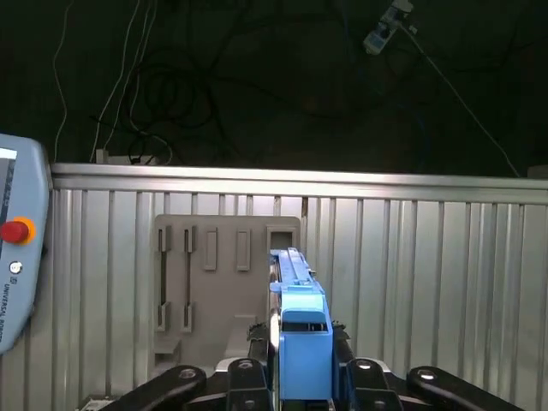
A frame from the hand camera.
more distant: the surface at (x=306, y=186) or the surface at (x=122, y=139) - the surface at (x=122, y=139)
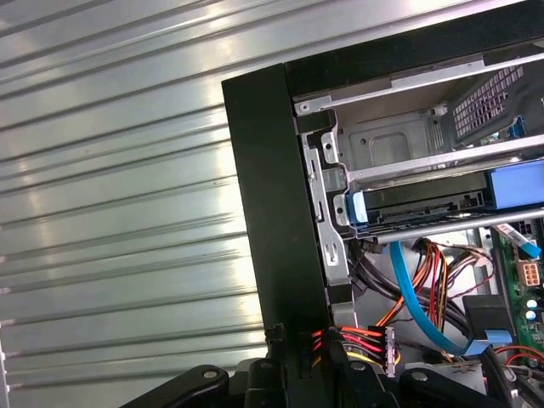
more distant: the surface at (x=161, y=225) or the surface at (x=479, y=386) - the surface at (x=161, y=225)
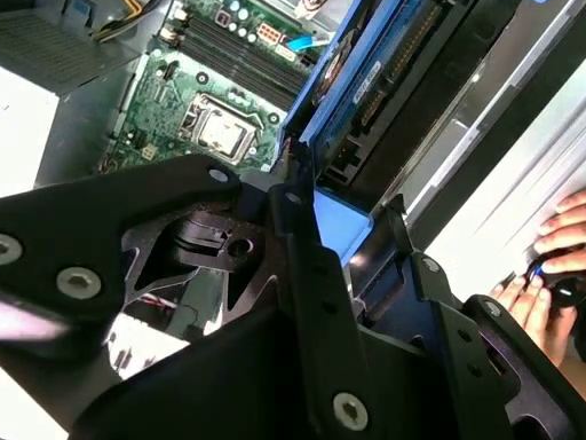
more distant: the surface at (x=84, y=329) or the surface at (x=355, y=171) - the surface at (x=355, y=171)
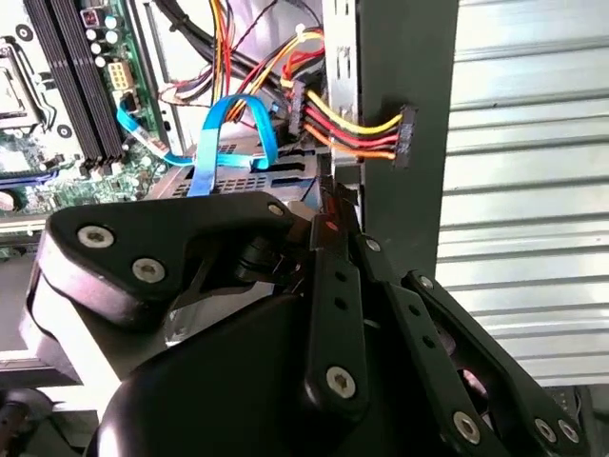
more distant: the surface at (x=77, y=18) or the surface at (x=340, y=415) - the surface at (x=77, y=18)
